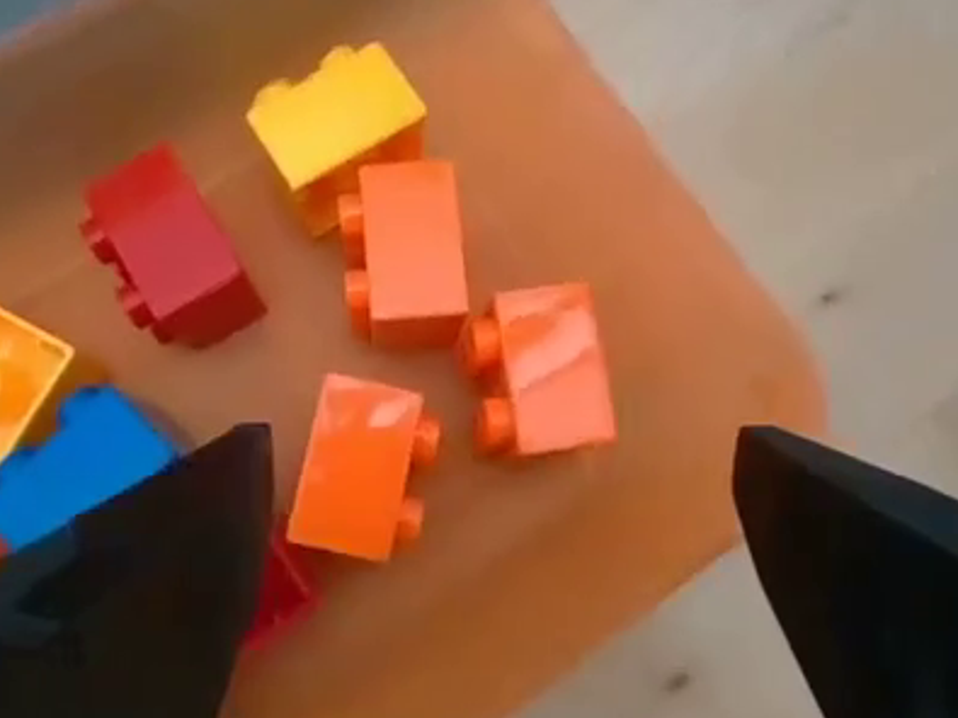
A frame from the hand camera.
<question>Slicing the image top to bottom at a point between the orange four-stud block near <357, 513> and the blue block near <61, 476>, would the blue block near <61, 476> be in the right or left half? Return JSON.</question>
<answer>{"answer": "left"}</answer>
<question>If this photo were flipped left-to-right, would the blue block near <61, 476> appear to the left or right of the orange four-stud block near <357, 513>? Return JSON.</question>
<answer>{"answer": "right"}</answer>
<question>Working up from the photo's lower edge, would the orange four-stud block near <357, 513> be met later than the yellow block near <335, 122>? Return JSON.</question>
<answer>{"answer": "no"}</answer>
